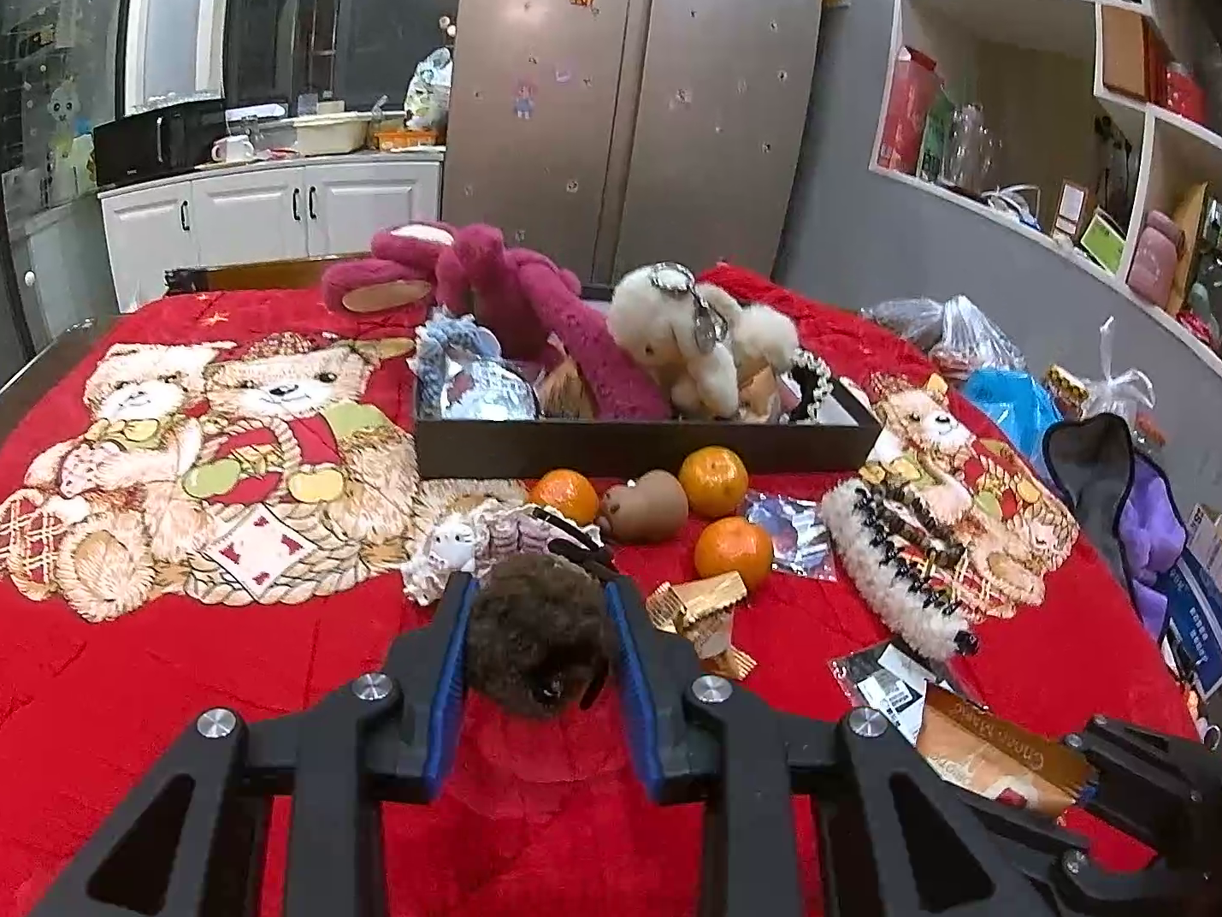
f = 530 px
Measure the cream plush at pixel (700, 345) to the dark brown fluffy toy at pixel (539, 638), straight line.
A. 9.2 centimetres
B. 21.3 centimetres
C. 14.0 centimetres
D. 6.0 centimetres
B

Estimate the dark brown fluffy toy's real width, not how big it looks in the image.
2.8 centimetres

